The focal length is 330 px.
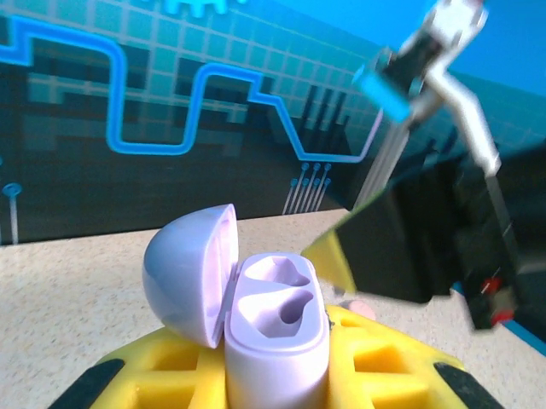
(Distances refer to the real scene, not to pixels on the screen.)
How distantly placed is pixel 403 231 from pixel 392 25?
664mm

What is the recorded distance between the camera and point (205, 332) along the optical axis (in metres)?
0.062

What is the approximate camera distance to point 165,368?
0.071 meters

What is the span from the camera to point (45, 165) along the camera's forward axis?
0.439 meters

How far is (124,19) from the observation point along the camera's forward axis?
1.343 feet

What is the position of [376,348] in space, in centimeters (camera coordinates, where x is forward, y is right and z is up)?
(7.0, 2.2, -3.1)

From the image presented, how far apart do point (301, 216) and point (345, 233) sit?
63.3cm

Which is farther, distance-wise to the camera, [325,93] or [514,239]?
[325,93]

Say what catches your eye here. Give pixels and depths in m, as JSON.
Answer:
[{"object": "open lavender plastic charging case", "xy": [275, 319], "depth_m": 0.072}]

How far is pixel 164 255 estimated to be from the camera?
6.5cm

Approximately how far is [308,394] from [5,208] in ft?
1.713

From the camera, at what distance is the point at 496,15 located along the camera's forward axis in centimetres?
67.7

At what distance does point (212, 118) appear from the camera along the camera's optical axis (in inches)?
21.62

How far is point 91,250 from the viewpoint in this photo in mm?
495

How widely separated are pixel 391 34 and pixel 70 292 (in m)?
0.735

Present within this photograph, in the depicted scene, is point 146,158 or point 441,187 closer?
point 441,187

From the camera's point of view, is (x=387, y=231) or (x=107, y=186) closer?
(x=387, y=231)

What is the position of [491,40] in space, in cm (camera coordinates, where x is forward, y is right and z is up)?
(68.6, 45.7, 34.2)
